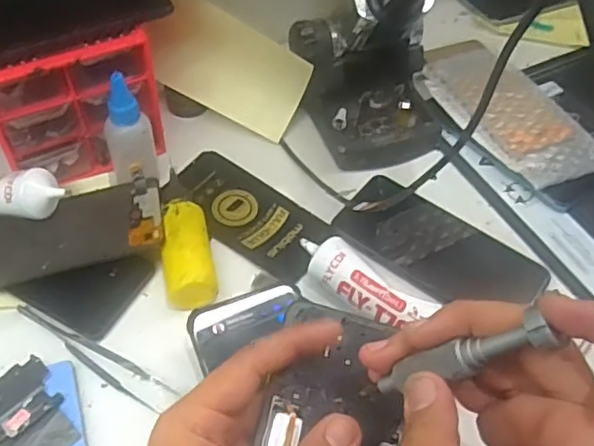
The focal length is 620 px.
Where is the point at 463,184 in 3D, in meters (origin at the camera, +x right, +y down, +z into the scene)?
(0.141, -0.033, 0.529)

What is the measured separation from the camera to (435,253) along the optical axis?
0.949 m

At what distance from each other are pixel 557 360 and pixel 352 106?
36.8 centimetres

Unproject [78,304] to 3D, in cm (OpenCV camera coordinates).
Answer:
(-15.4, 5.8, 43.3)

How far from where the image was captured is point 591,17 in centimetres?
25.7

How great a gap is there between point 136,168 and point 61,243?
78 millimetres

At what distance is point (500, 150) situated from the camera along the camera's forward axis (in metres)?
0.535

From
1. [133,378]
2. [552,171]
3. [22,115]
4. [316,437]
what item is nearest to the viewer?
[316,437]

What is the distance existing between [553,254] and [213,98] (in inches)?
12.51

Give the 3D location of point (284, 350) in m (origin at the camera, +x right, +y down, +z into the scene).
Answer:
(-0.006, 0.061, 0.295)

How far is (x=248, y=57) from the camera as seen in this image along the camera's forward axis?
522 millimetres

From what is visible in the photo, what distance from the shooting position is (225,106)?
55.8cm

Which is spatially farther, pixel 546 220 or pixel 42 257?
pixel 546 220

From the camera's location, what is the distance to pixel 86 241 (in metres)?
0.448

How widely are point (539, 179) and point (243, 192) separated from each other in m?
0.244

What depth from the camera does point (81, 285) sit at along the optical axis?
1.446ft

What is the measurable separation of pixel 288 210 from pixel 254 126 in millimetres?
97

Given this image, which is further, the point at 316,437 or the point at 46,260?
the point at 46,260

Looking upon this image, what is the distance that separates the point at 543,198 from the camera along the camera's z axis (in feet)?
1.704

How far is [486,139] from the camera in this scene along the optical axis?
0.542 m

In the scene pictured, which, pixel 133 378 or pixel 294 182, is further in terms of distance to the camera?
pixel 294 182

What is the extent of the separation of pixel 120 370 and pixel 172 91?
0.266 metres

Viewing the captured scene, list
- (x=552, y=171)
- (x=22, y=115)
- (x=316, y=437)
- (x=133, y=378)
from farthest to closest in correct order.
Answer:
(x=552, y=171), (x=22, y=115), (x=133, y=378), (x=316, y=437)
